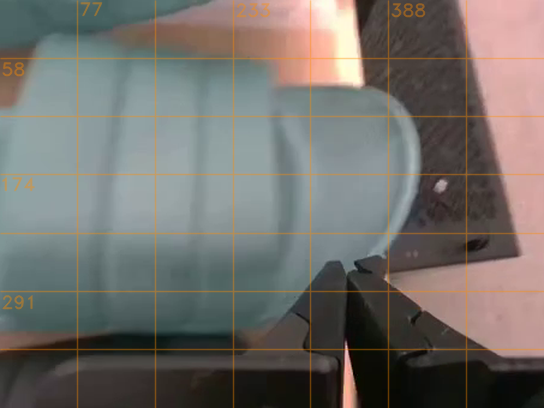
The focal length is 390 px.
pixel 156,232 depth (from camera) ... 5.0 inches
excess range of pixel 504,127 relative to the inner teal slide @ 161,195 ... 45.4 inches
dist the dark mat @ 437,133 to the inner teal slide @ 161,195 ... 24.3 inches
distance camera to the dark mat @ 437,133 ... 25.4 inches
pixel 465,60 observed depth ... 26.9 inches
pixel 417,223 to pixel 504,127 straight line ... 37.0 inches
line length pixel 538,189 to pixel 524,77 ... 16.6 inches
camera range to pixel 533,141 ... 50.3 inches
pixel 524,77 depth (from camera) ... 52.6 inches
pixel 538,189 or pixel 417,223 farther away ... pixel 538,189
